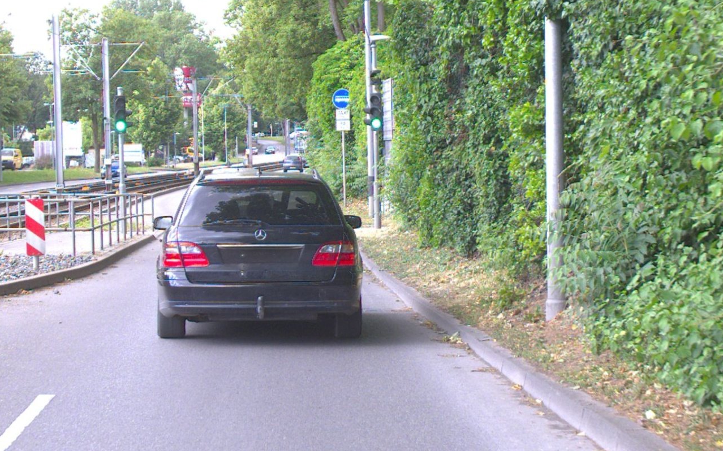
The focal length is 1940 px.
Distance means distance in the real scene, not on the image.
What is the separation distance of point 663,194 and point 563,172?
11.9 feet

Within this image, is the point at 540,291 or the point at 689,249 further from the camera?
the point at 540,291

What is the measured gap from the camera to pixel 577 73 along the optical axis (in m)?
16.3

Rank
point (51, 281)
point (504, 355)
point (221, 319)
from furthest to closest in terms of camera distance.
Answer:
point (51, 281), point (221, 319), point (504, 355)

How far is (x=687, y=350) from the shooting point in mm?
11000

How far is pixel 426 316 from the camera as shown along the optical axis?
1968 cm

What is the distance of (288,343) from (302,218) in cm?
109

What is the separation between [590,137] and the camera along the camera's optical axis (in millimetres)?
15263

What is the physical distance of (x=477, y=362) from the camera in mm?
15067

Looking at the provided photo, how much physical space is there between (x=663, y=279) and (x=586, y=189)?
3138mm

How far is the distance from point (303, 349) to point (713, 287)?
5.54m

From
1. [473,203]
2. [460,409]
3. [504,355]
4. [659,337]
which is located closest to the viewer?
[659,337]

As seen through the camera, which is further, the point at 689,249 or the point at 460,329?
the point at 460,329

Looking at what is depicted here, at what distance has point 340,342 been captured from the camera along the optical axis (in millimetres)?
16651

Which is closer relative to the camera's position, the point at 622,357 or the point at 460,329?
the point at 622,357

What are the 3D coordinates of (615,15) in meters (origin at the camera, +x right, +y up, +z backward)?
(1.80, 1.49, -13.85)

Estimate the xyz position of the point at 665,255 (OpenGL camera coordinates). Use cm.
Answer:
(205, -20, -1315)

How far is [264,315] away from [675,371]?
4.65m

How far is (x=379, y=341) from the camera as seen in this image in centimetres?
1660

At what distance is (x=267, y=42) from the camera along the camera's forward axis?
79316 mm

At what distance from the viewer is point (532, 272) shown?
18817mm

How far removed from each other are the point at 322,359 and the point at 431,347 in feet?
4.36

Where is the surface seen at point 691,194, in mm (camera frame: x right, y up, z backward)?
(2105, 199, -12478)
